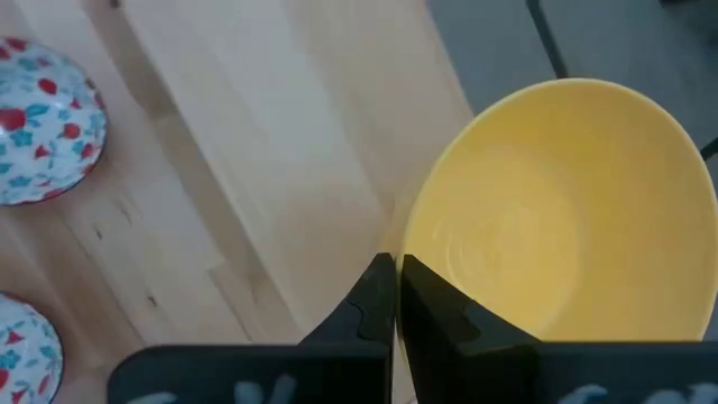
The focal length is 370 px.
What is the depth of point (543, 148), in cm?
13.8
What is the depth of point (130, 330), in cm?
32.8
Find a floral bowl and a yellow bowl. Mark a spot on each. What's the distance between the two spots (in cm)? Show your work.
Floral bowl: pixel (53, 118), depth ~ 25.9 cm
Yellow bowl: pixel (562, 225), depth ~ 15.4 cm
Offset across the image ~ 31.5 cm
Depth offset = 25.9 - 15.4 = 10.5 cm
Distance = sqrt(offset across the image**2 + depth offset**2) = sqrt(31.5**2 + 10.5**2) = 33.2 cm
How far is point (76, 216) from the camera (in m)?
0.316
